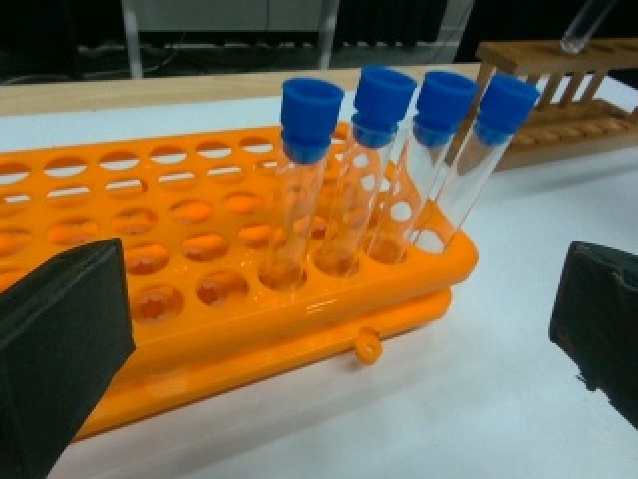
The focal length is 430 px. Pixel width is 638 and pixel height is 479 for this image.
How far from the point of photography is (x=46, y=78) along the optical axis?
5.213 ft

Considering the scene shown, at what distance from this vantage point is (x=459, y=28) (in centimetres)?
264.8

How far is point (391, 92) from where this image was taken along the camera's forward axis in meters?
0.119

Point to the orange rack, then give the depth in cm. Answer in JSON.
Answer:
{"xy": [176, 248], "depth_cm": 16.0}

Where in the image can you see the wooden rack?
(585, 90)

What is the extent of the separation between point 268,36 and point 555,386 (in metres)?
2.244

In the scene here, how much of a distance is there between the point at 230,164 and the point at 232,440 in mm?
121

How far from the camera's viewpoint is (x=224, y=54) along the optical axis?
2.017 meters

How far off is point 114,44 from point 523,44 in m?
2.064

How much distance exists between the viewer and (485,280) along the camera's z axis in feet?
0.808

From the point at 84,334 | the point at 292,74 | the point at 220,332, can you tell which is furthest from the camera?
the point at 292,74

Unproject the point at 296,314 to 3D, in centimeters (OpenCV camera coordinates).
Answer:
(-0.8, 2.6, 15.1)

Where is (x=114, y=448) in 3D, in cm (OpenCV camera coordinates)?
(-7.3, 7.4, 15.0)

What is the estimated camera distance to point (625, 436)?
0.616 feet

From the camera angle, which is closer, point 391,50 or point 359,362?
point 359,362

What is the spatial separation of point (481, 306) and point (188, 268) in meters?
0.155

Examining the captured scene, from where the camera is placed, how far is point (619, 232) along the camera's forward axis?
0.304 m

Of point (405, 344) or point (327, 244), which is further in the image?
point (405, 344)

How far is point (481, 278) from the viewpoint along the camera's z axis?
0.248 metres
